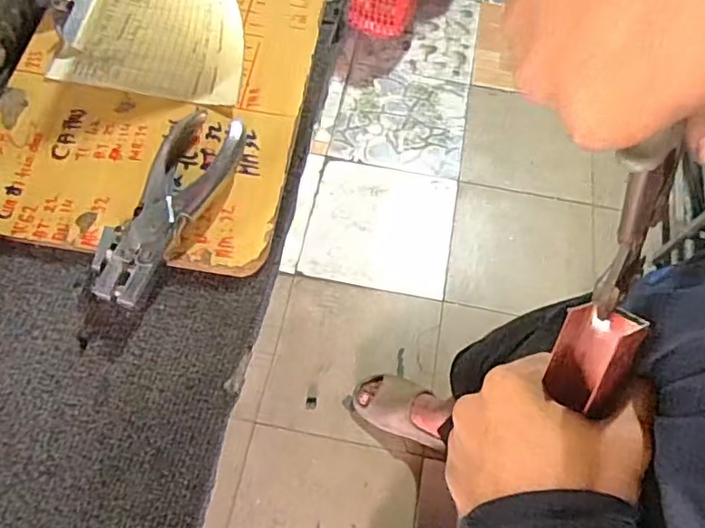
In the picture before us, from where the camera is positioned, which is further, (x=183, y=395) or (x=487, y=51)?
(x=487, y=51)

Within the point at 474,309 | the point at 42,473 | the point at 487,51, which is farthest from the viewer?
the point at 487,51

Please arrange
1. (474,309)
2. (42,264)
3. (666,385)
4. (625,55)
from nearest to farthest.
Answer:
(625,55), (666,385), (42,264), (474,309)

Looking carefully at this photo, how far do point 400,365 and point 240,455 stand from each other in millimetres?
451

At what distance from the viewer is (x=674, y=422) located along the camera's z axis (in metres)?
0.273

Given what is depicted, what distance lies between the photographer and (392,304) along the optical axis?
61.57 inches

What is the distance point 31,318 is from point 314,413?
108.2cm

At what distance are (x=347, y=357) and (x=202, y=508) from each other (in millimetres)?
1145

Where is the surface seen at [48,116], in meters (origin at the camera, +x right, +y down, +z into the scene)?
(-0.243, -0.118, 0.464)

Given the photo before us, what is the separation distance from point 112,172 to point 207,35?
14.7 cm

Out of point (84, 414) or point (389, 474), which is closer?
point (84, 414)

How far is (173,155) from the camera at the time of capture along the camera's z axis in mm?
457

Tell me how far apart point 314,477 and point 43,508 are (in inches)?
42.16

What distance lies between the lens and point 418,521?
1.314m

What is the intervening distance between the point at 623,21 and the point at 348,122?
170.5cm

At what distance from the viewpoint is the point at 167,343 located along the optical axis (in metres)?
0.398

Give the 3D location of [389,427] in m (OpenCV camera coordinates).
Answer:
(0.086, 0.385, 1.374)

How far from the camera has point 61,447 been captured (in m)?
0.364

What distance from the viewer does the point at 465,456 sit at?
32.5 cm

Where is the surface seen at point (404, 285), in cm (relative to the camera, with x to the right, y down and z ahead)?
(14.2, 5.8, 159.1)

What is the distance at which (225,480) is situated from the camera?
4.329 feet

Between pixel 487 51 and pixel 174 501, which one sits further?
pixel 487 51

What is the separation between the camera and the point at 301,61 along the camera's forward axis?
52.0cm
